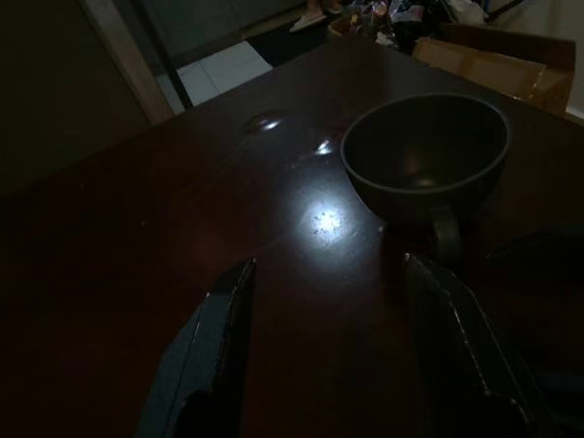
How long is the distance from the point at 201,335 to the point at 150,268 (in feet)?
0.851

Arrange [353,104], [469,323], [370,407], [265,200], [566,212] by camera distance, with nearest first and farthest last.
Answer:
1. [469,323]
2. [370,407]
3. [566,212]
4. [265,200]
5. [353,104]

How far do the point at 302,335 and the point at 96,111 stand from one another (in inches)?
32.05

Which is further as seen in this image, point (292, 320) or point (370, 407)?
point (292, 320)

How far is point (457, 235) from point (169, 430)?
0.161 m

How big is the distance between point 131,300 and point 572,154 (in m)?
0.336

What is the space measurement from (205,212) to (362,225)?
0.472ft

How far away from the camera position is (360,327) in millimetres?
225

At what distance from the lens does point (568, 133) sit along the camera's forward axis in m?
0.285

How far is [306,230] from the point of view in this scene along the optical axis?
29.6 centimetres

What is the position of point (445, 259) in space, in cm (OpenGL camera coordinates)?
(7.5, -2.0, -18.9)

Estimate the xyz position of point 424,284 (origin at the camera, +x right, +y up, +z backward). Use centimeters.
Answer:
(3.2, -1.6, -9.4)

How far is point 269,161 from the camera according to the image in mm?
378

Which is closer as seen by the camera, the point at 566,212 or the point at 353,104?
the point at 566,212

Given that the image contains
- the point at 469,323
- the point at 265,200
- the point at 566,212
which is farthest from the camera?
the point at 265,200

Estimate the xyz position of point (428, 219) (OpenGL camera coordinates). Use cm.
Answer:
(7.3, 0.0, -20.9)

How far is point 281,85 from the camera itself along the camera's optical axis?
1.603ft

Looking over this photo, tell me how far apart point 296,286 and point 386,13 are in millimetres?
1244

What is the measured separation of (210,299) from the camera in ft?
0.275

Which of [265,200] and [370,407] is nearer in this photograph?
[370,407]

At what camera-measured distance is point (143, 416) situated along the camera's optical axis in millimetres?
67

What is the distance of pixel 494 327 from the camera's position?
0.244 feet

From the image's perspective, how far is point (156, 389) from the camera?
6.9 cm
